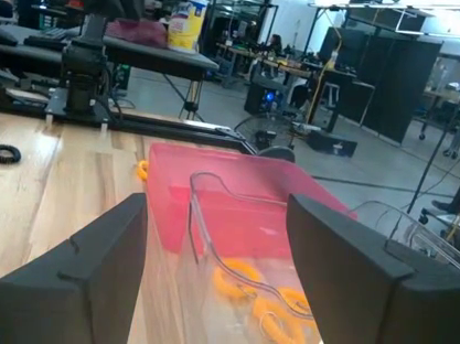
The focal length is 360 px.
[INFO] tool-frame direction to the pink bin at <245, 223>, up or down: down
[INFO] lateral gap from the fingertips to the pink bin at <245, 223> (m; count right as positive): 0.055
